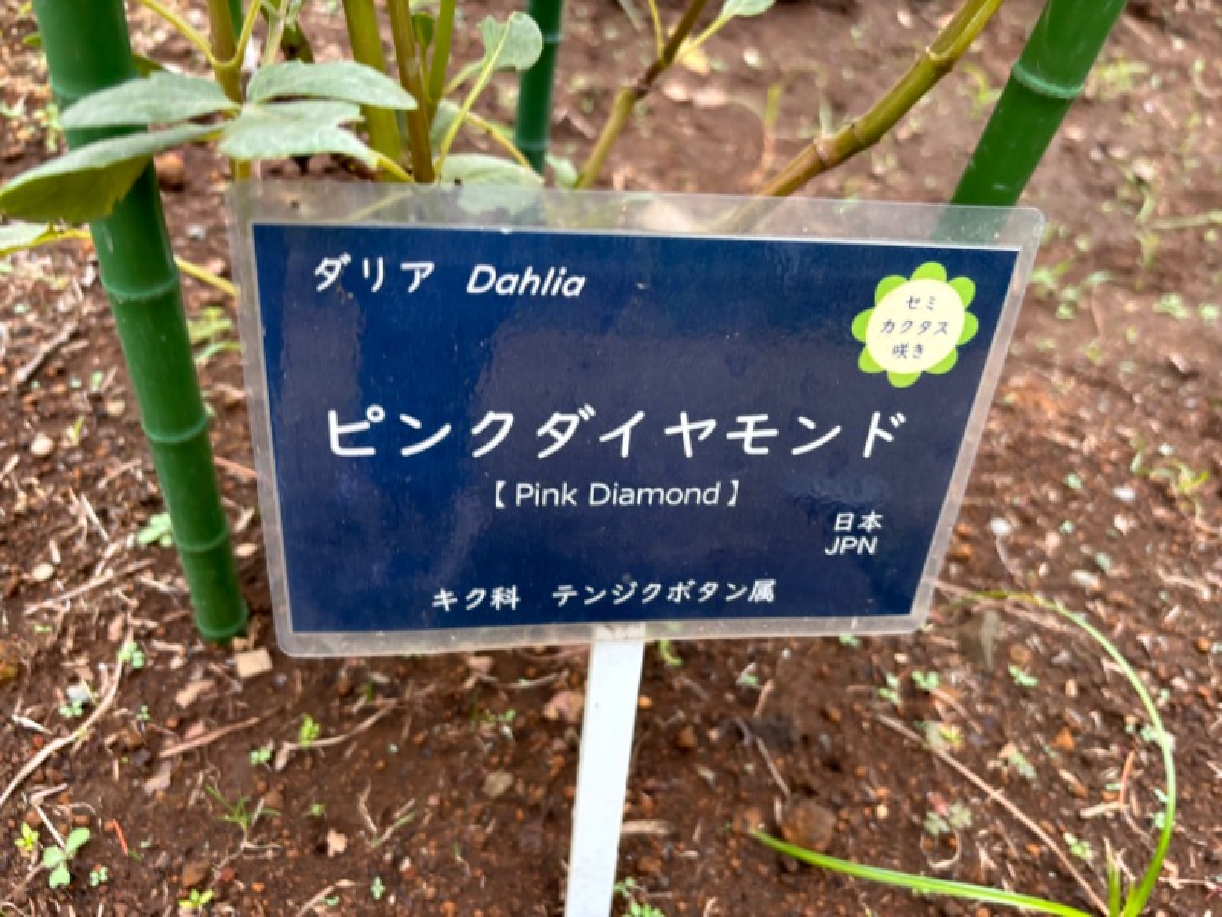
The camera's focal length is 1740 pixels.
Operator: What distance separates the plant label sign at (613, 410) from the camera? Report lengths in cm. Round it.
Robot: 52 centimetres
Operator: Check the length of the plant label sign at (613, 410). Report lengths in cm. Round it.
Robot: 22 centimetres
